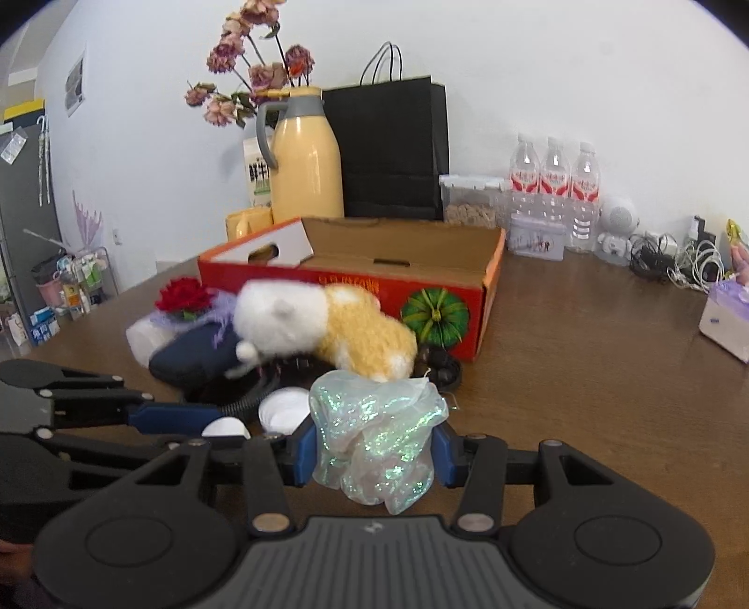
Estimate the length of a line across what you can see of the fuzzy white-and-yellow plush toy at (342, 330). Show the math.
True size ≈ 12.7 cm
Opposite edges: (233, 318), (415, 338)
Apparent size = √((415 − 233)² + (338 − 318)²) = 183 px
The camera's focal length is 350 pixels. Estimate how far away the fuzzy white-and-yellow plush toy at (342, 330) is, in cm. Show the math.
Distance = focal length × true size ÷ apparent size = 350 × 12.7 ÷ 183 = 24.3 cm
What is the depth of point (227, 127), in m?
0.837
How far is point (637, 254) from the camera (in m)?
0.538
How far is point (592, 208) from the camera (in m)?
0.540
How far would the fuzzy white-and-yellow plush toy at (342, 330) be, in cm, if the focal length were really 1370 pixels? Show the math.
Distance = focal length × true size ÷ apparent size = 1370 × 12.7 ÷ 183 = 95.1 cm
